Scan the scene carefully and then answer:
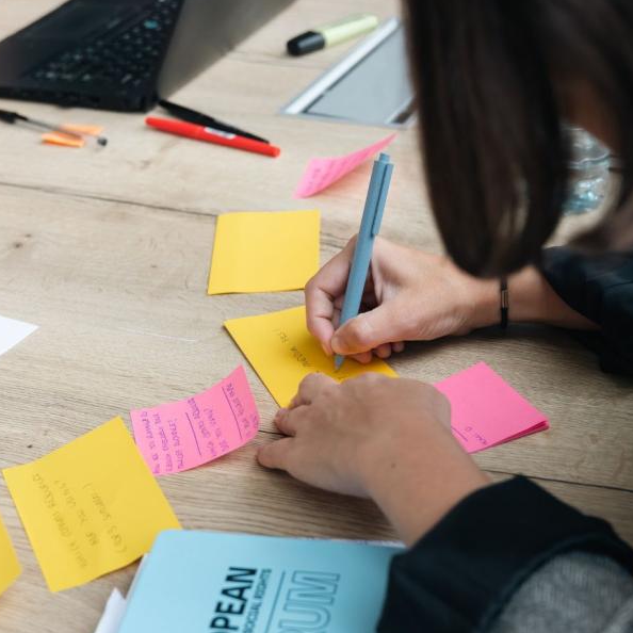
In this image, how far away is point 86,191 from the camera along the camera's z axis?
1.07 m

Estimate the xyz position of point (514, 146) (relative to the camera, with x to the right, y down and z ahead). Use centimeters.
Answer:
(10, -9, 52)

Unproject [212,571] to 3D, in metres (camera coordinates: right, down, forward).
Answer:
(-0.06, 0.15, 0.62)

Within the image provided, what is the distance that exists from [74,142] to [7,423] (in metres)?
0.48

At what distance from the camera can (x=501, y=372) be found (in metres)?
0.80

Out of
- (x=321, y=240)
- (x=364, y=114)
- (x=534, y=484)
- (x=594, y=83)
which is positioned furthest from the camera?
(x=364, y=114)

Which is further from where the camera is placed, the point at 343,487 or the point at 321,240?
the point at 321,240

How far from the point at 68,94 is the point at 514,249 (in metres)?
0.81

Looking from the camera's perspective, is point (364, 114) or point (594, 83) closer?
point (594, 83)

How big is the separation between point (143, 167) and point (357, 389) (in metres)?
0.50

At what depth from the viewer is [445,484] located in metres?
0.61

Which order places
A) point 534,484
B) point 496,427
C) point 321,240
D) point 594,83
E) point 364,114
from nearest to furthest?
point 594,83
point 534,484
point 496,427
point 321,240
point 364,114

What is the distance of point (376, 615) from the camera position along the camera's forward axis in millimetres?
583

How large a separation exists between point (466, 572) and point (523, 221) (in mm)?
194

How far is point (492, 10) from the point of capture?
0.49 metres

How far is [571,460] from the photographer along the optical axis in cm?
71

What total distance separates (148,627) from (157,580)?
0.03 metres

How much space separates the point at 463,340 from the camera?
2.75 feet

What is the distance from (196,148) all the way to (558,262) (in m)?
0.48

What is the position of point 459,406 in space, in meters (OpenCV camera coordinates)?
(0.11, 0.07, 0.76)

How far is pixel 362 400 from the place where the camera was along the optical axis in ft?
2.32

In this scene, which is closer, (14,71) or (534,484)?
(534,484)

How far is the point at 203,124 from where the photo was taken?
1177 mm
